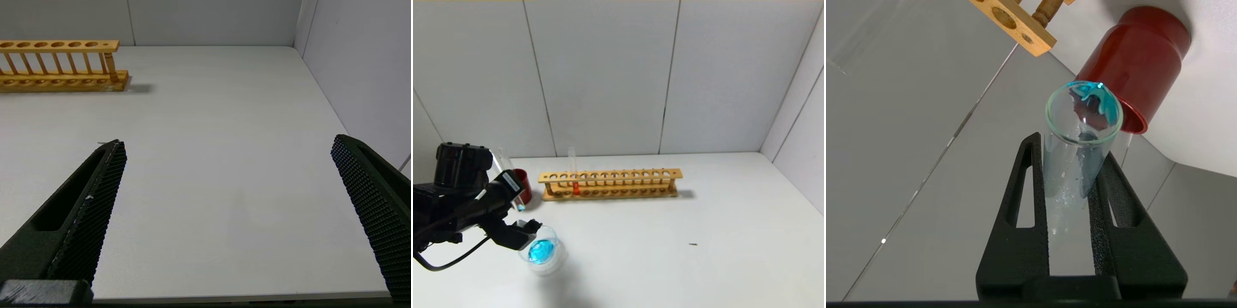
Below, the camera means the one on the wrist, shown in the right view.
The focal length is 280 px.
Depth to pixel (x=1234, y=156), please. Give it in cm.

39.2 centimeters

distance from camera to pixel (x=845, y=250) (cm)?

40.0 centimeters

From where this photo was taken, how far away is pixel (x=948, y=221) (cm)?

44.1 centimeters

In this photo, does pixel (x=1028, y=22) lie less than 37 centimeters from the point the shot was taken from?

Yes

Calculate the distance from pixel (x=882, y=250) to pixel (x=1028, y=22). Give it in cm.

38.9 centimeters

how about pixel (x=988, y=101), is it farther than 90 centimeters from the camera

No

